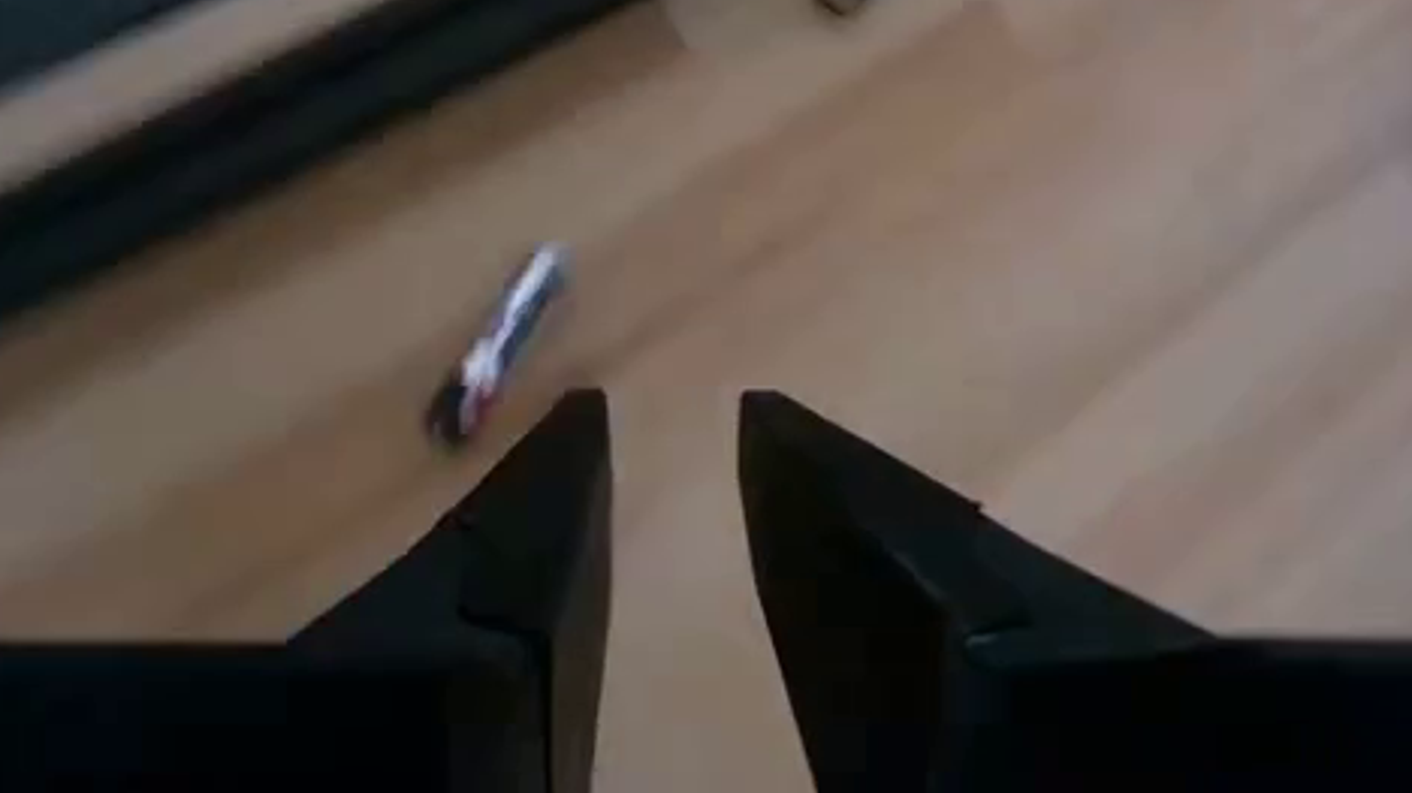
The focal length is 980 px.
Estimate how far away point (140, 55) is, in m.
0.184
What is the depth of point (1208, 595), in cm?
21.9
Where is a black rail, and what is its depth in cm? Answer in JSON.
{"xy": [369, 46], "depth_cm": 18.7}
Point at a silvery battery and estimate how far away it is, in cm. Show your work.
Location: (493, 348)
Opposite edges: (438, 438), (562, 249)
Apparent span = √((562 - 438)² + (438 - 249)²) = 226 px
Physical span ≈ 4.6 cm
Depth = focal length · physical span / apparent span = 980 · 4.6 / 226 = 19.9 cm
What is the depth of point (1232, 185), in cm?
24.0
